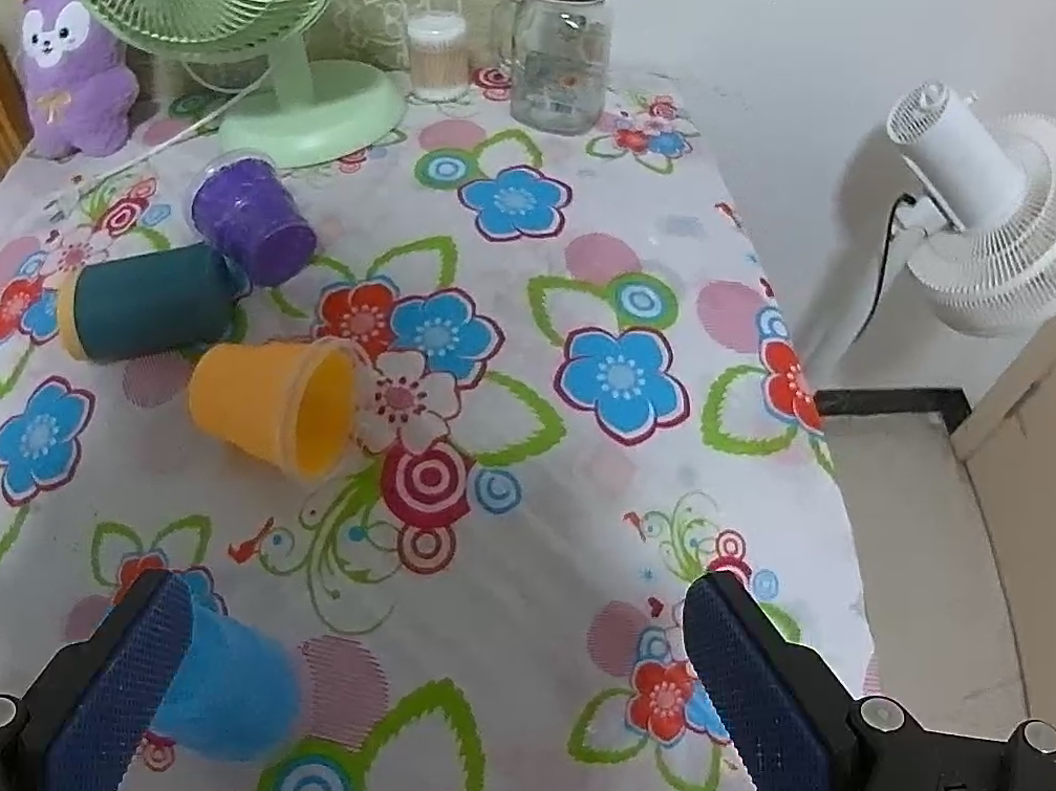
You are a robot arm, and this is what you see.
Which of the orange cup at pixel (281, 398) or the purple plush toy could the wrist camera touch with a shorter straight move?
the orange cup
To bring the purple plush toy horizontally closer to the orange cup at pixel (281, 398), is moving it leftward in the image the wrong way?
yes
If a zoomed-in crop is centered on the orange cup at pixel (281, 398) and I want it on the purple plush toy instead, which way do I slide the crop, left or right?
left
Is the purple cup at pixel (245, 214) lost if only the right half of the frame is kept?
yes
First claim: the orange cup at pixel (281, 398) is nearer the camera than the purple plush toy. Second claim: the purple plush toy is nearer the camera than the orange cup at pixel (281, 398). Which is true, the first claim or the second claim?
the first claim
